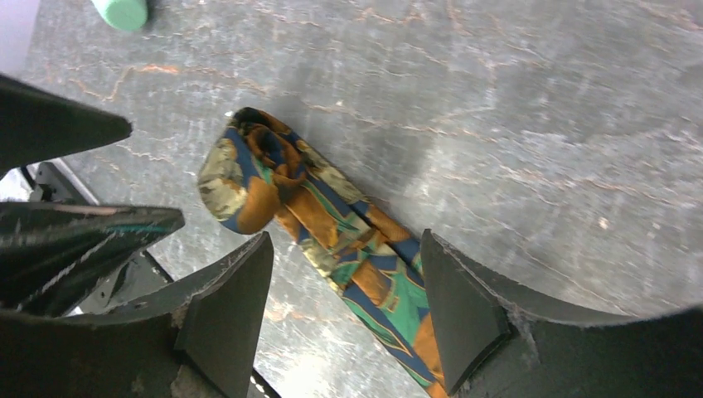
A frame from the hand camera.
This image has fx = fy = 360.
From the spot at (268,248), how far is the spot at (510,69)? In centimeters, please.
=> 16 centimeters
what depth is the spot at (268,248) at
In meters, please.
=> 0.14 meters
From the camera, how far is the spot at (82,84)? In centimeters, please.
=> 40 centimeters
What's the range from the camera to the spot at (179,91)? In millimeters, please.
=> 323 millimeters
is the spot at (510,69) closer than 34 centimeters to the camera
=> Yep
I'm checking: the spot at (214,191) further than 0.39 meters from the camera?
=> Nope
